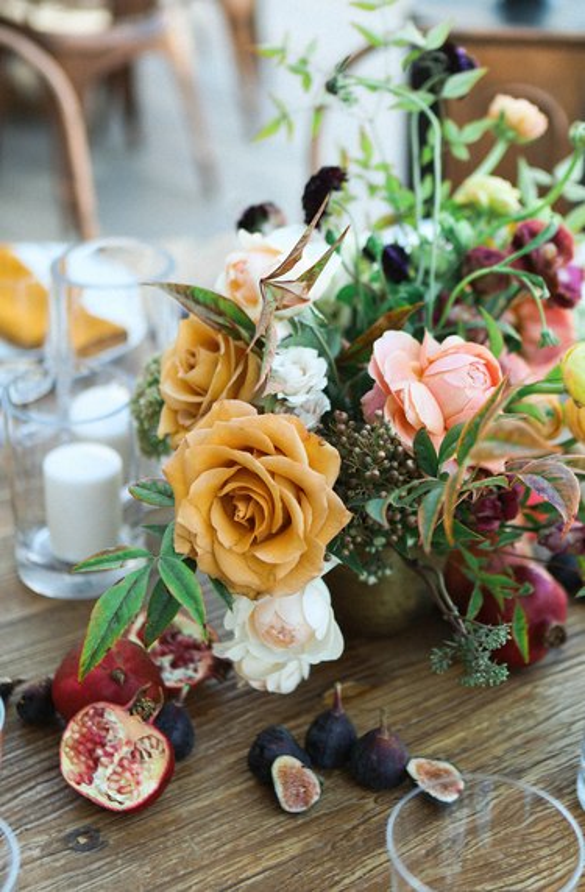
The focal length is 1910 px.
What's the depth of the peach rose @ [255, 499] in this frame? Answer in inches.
46.1
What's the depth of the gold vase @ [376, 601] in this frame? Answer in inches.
54.2
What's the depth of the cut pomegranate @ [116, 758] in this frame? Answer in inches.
48.5
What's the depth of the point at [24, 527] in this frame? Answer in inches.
57.2
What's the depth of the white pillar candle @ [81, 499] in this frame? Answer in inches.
56.3
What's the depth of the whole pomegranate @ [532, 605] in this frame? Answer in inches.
53.0
